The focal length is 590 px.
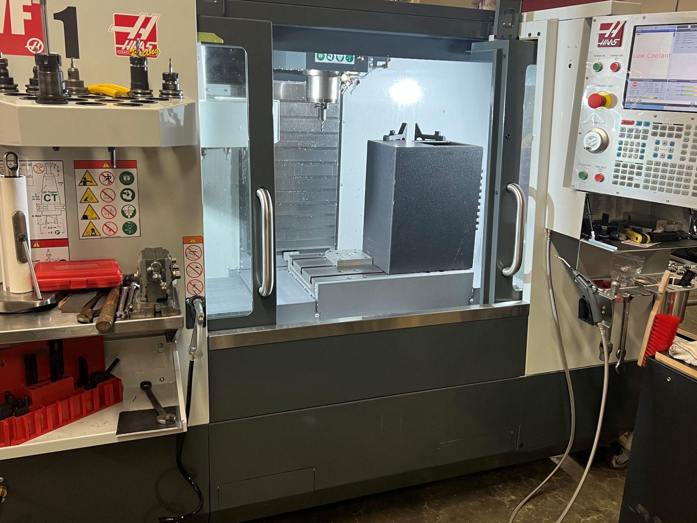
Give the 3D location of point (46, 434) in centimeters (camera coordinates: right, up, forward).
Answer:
(-73, -42, 144)

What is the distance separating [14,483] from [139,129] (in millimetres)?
1088

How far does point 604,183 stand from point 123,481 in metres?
1.75

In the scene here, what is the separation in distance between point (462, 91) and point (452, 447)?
4.54ft

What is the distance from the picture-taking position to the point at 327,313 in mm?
2055

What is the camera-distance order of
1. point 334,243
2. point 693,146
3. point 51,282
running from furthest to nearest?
point 334,243, point 693,146, point 51,282

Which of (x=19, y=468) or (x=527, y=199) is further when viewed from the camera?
(x=527, y=199)

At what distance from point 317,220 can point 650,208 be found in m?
1.25

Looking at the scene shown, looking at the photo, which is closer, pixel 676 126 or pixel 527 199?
pixel 676 126

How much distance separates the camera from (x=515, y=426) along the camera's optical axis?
7.32 feet

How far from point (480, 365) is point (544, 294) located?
1.16ft

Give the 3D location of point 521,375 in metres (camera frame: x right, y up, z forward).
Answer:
(0.64, -0.42, 2.19)

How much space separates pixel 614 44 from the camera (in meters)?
1.83

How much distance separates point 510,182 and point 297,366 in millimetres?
971

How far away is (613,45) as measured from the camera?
183 centimetres

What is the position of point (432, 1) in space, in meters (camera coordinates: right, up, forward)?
(0.30, 0.93, 2.09)

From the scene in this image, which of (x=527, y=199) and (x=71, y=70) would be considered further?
(x=527, y=199)

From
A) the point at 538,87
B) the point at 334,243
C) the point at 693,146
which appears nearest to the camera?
the point at 693,146

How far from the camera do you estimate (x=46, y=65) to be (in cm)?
121

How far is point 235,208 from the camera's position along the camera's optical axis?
185 centimetres

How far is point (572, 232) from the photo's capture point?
2.01 meters

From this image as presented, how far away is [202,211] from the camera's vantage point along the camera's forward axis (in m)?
1.68

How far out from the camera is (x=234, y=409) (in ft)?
6.00
